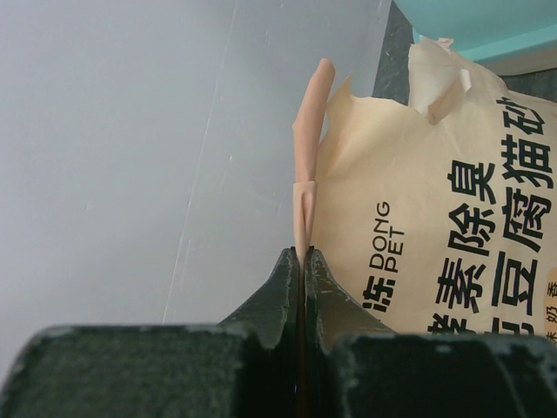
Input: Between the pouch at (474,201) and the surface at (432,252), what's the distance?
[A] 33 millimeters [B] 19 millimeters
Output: [A]
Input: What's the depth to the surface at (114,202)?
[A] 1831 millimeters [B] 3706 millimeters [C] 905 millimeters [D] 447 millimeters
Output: [D]
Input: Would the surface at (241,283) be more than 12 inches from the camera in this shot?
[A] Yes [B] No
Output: [A]
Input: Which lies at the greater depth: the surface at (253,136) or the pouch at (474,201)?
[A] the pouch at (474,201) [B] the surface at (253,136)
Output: [B]
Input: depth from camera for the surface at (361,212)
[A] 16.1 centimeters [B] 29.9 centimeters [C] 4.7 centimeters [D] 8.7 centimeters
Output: [A]
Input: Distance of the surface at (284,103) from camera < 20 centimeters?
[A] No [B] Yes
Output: [A]
